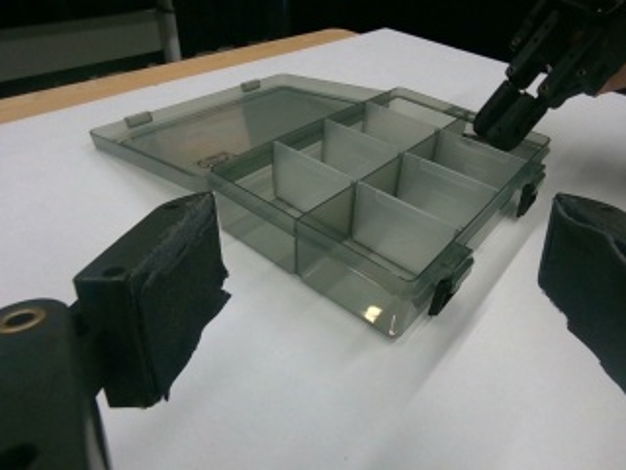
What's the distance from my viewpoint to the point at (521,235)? 26.7 cm.
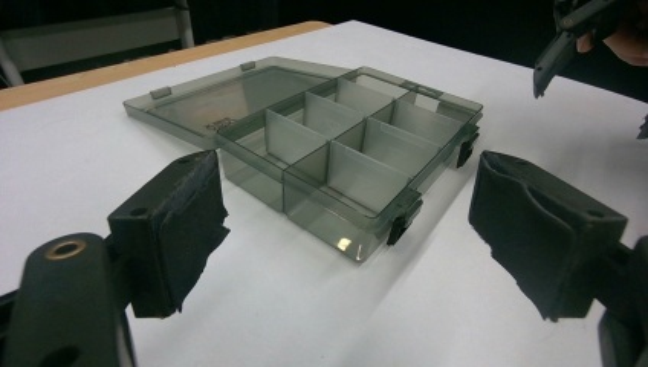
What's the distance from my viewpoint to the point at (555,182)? 8.2 cm.
